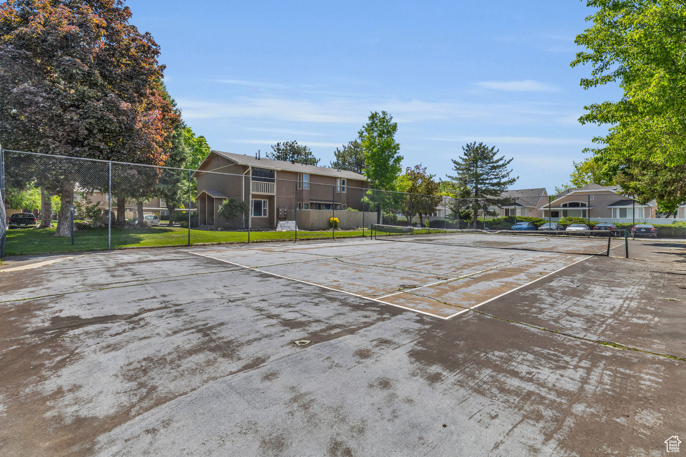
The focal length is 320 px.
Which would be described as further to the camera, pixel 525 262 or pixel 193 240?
pixel 193 240

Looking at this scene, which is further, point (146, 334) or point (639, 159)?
point (639, 159)

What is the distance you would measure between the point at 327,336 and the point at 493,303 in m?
3.10

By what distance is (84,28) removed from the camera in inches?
579

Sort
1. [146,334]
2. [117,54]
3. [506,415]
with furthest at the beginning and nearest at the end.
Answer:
[117,54], [146,334], [506,415]

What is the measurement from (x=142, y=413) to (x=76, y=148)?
16.7 meters

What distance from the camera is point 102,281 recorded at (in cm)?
666

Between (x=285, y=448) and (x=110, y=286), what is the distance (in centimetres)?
596

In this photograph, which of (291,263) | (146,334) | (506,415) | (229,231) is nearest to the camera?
(506,415)

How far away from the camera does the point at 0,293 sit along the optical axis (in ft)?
18.2

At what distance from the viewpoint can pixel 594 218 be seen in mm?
35812

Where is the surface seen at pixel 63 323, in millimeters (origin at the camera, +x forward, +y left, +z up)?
(4113, 3583, -1225)

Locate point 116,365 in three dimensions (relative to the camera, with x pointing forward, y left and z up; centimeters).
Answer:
(302, 214, -129)

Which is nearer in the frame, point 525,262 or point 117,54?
point 525,262

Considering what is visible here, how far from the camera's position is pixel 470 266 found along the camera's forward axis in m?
9.05

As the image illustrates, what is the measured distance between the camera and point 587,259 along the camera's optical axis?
442 inches

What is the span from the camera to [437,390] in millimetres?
2609

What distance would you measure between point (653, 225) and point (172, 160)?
134 ft

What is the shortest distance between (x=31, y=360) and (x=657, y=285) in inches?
419

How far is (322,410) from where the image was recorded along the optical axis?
2.33 m

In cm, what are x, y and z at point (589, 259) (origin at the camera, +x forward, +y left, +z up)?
(1141, -876, -110)

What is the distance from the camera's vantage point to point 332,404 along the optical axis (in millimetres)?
2402

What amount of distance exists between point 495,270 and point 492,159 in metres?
37.1
